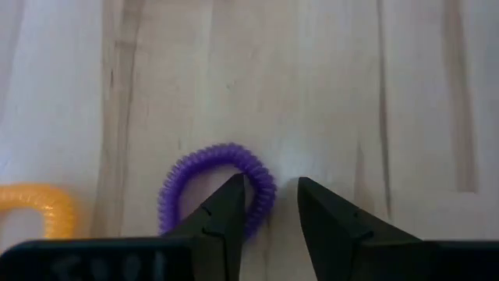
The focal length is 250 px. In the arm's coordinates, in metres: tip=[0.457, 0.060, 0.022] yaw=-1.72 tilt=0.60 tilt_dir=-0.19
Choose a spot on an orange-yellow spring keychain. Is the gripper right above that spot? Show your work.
Orange-yellow spring keychain: at (39, 196)
Going straight down, the gripper lands at: (274, 186)
Offset right in the picture: about -0.098 m
Offset up in the picture: about -0.005 m
Picture right, in the arm's axes = (cos(yaw), sin(yaw)) = (cos(-1.72), sin(-1.72)) = (-0.149, -0.989)
Picture up, in the arm's axes = (-sin(yaw), cos(yaw)) = (0.989, -0.149)
Move = offset right * picture right + offset up * picture up = -0.098 * (-0.149, -0.989) + (-0.005) * (0.989, -0.149) = (0.010, 0.098) m
Target = tip + move = (0.457, 0.060) + (0.010, 0.098) = (0.467, 0.158) m
Length of the move = sqrt(0.010^2 + 0.098^2) = 0.099 m
Lined up (within 0.02 m)? 0.099 >= 0.02, so no
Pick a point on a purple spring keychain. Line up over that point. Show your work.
Purple spring keychain: at (217, 155)
Going straight down, the gripper lands at: (274, 186)
Offset right in the picture: about -0.025 m
Offset up in the picture: about 0.012 m
Picture right, in the arm's axes = (cos(yaw), sin(yaw)) = (cos(-1.72), sin(-1.72)) = (-0.149, -0.989)
Picture up, in the arm's axes = (-sin(yaw), cos(yaw)) = (0.989, -0.149)
Move = offset right * picture right + offset up * picture up = -0.025 * (-0.149, -0.989) + 0.012 * (0.989, -0.149) = (0.016, 0.023) m
Target = tip + move = (0.457, 0.060) + (0.016, 0.023) = (0.473, 0.083) m
Length of the move = sqrt(0.016^2 + 0.023^2) = 0.028 m
Lined up already (within 0.02 m)? 0.028 >= 0.02, so no
